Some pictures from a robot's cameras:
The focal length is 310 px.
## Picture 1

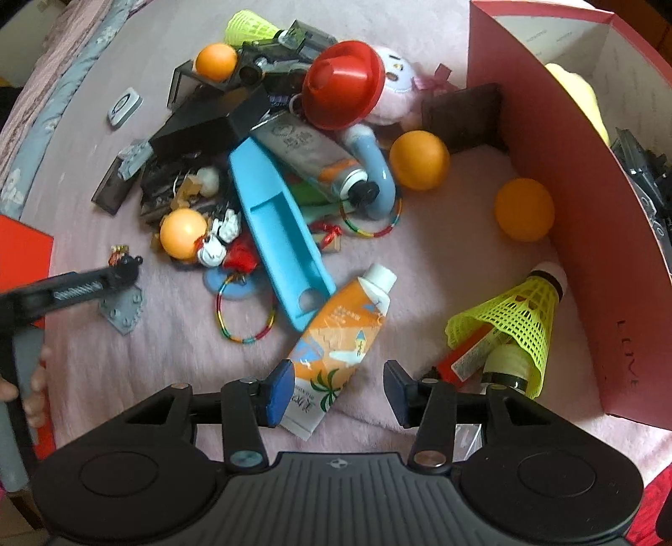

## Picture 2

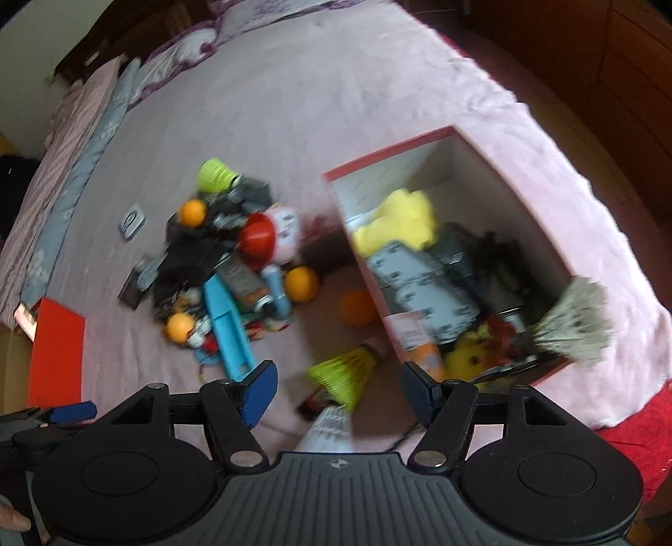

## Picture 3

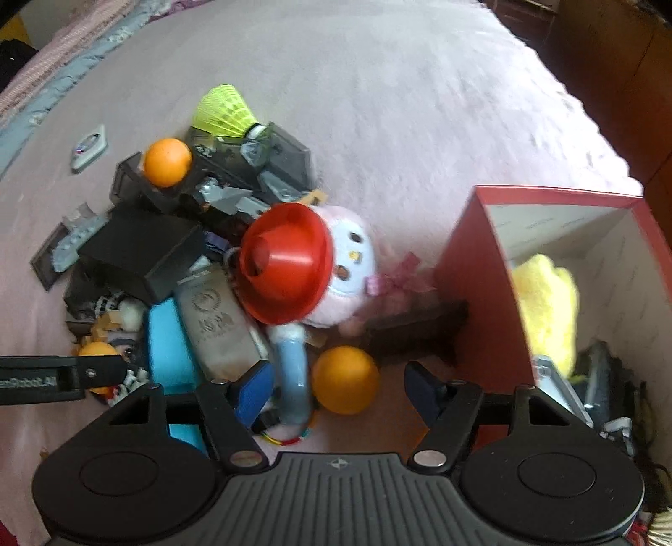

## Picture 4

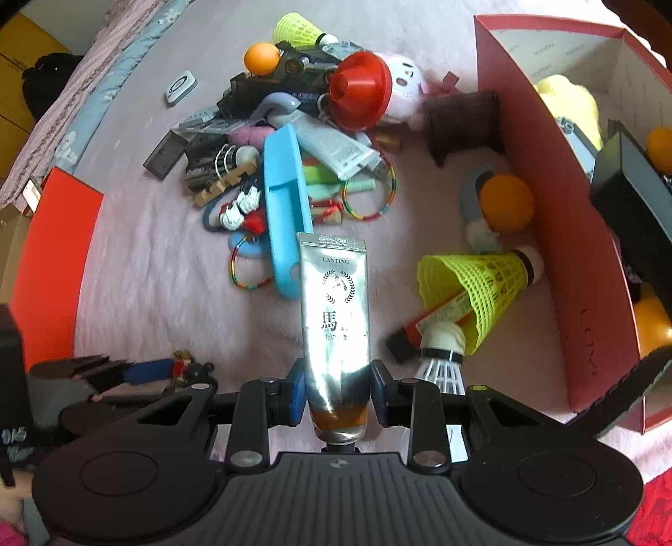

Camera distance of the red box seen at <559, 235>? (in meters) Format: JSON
{"estimate_m": 0.148}
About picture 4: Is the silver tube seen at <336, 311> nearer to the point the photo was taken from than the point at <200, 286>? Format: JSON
{"estimate": true}
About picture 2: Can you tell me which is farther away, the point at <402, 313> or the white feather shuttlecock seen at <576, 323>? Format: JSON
{"estimate": "point at <402, 313>"}
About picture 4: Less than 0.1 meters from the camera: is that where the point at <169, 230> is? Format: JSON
{"estimate": false}
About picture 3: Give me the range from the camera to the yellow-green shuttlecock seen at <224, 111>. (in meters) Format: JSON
{"estimate_m": 0.255}
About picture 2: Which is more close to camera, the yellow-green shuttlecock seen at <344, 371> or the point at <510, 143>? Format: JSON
{"estimate": "yellow-green shuttlecock seen at <344, 371>"}
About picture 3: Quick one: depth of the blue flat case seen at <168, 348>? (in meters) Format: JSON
{"estimate_m": 0.172}
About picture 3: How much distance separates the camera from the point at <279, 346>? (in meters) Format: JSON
{"estimate_m": 0.175}
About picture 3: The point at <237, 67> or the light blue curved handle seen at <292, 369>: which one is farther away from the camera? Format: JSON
{"estimate": "point at <237, 67>"}
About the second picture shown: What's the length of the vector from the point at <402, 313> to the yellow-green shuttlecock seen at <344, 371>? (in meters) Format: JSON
{"estimate_m": 0.077}
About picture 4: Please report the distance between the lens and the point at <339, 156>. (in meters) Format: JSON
{"estimate_m": 0.229}
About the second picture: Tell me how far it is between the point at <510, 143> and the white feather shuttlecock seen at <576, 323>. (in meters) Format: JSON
{"estimate_m": 0.336}
